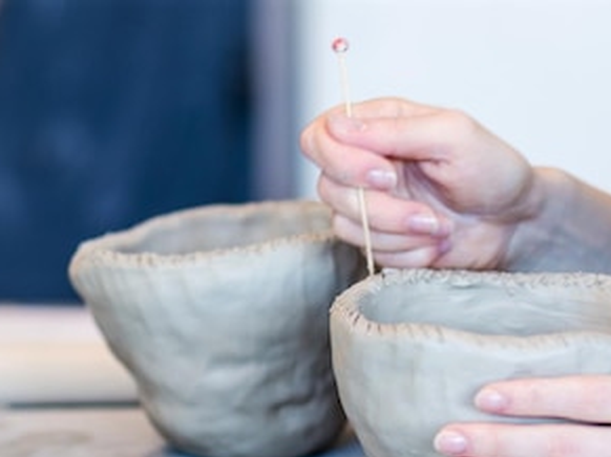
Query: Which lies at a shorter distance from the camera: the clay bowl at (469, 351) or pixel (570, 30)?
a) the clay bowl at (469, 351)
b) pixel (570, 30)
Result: a
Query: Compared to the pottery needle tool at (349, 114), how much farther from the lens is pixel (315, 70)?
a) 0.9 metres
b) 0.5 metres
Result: a
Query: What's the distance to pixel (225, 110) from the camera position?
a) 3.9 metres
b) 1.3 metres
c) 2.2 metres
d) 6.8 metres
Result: c
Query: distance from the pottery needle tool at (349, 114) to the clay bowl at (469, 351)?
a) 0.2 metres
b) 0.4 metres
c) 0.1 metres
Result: a
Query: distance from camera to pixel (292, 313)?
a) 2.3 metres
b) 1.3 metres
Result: b
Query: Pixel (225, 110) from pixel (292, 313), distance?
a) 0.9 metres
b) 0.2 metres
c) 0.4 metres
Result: a
